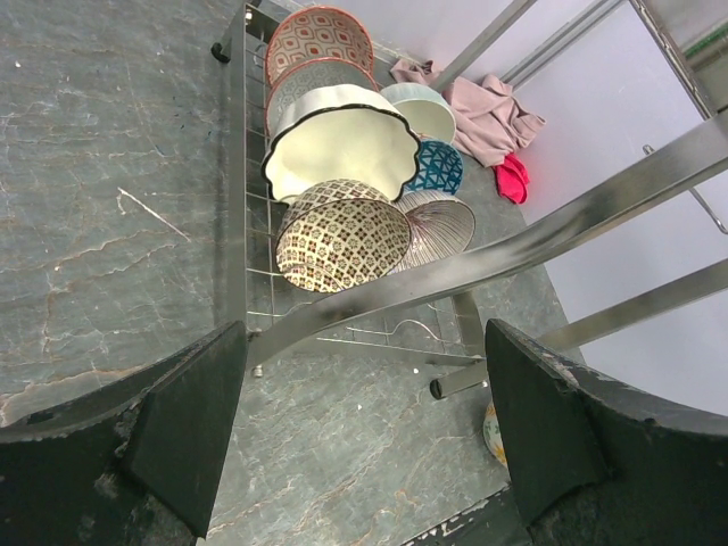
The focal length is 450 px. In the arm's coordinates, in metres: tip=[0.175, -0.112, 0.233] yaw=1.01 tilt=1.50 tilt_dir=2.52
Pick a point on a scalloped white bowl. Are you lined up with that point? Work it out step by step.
Scalloped white bowl: pixel (341, 142)
Going straight down, the gripper lands at: (148, 450)
Offset right in the picture: about 0.061 m
Offset up in the picture: about 0.241 m
Picture right, in the arm's axes = (cos(yaw), sin(yaw)) = (cos(1.01), sin(1.01)) = (0.532, 0.847)
Picture up, in the arm's axes = (-sin(yaw), cos(yaw)) = (-0.847, 0.532)
Move = offset right * picture right + offset up * picture up = 0.061 * (0.532, 0.847) + 0.241 * (-0.847, 0.532) = (-0.172, 0.180) m
Target = tip + move = (0.175, -0.112) + (-0.172, 0.180) = (0.003, 0.068) m
Length of the move = sqrt((-0.172)^2 + 0.180^2) = 0.249 m
Lined up (within 0.02 m)? 0.249 >= 0.02, so no
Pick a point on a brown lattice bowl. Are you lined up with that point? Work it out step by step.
Brown lattice bowl: pixel (341, 237)
Going straight down, the gripper lands at: (148, 450)
Offset right in the picture: about 0.092 m
Offset up in the picture: about 0.176 m
Picture right, in the arm's axes = (cos(yaw), sin(yaw)) = (cos(1.01), sin(1.01)) = (0.532, 0.847)
Picture up, in the arm's axes = (-sin(yaw), cos(yaw)) = (-0.847, 0.532)
Move = offset right * picture right + offset up * picture up = 0.092 * (0.532, 0.847) + 0.176 * (-0.847, 0.532) = (-0.100, 0.172) m
Target = tip + move = (0.175, -0.112) + (-0.100, 0.172) = (0.075, 0.060) m
Length of the move = sqrt((-0.100)^2 + 0.172^2) = 0.199 m
Lined up (within 0.02 m)? 0.199 >= 0.02, so no
